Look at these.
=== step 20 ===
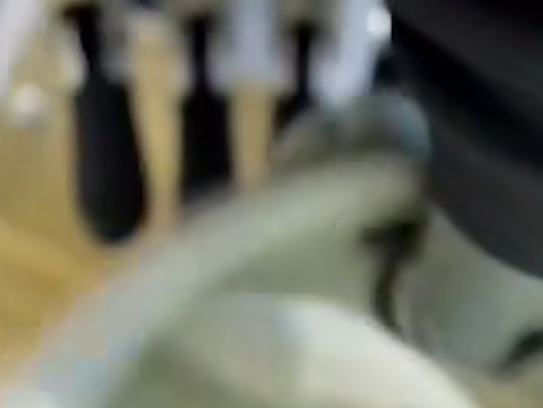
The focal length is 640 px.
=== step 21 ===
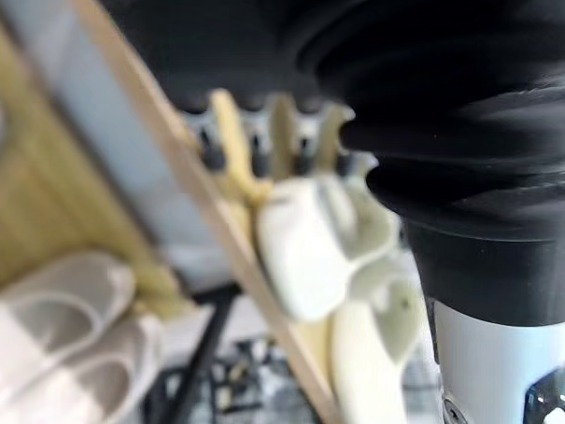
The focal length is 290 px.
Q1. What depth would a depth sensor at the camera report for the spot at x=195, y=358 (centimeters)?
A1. 32.9 cm

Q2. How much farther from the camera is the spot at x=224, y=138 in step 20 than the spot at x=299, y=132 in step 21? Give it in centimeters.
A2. 3.8 cm

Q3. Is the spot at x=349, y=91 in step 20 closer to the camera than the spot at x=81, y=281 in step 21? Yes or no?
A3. yes

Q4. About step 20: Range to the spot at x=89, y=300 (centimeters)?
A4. 9.1 cm

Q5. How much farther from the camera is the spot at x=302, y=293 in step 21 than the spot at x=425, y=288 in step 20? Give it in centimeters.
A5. 4.5 cm

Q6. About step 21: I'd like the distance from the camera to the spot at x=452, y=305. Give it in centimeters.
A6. 9.1 cm

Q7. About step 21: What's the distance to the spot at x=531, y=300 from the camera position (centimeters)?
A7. 7.5 cm

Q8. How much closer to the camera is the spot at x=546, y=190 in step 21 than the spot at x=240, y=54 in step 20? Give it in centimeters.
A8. 8.5 cm

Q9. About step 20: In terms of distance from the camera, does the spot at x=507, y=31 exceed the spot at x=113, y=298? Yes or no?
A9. no

